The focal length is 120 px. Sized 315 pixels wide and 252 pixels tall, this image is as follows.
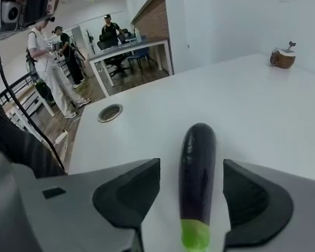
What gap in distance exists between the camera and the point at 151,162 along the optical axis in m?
0.10

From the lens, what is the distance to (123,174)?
7.6 cm

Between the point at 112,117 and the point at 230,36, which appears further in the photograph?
the point at 230,36

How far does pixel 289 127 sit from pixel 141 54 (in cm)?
290.6

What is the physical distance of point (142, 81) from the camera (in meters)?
2.39

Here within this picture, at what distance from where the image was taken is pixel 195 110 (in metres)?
0.23

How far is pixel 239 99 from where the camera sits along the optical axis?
0.21 m

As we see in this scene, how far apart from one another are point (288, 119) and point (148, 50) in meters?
3.07

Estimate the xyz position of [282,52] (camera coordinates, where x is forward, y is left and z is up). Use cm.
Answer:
(20.6, -44.6, 25.5)

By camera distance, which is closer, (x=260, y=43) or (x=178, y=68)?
(x=260, y=43)

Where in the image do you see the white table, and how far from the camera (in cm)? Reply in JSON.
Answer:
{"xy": [273, 114], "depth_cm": 15.8}

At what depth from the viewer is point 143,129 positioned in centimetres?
22.9

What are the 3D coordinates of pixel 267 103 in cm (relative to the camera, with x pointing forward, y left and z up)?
(18.0, -23.8, 4.0)

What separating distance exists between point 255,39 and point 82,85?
13.624ft

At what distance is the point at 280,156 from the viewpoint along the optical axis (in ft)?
0.37

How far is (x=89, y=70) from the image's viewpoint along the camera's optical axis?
3.85m

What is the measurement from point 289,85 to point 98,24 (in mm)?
7312

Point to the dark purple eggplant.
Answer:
(198, 176)

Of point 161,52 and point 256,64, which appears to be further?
point 161,52
